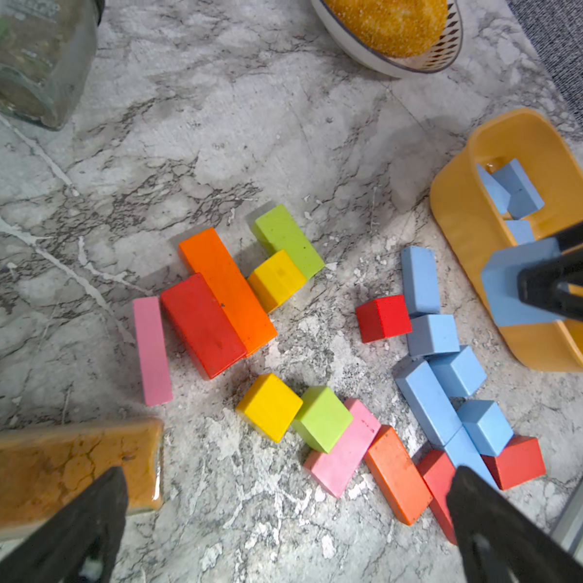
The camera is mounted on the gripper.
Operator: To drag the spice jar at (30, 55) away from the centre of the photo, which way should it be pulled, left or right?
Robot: Left
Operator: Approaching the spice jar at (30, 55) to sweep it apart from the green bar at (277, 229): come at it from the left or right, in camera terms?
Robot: Right
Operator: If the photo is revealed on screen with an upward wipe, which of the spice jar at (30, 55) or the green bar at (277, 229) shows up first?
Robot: The green bar
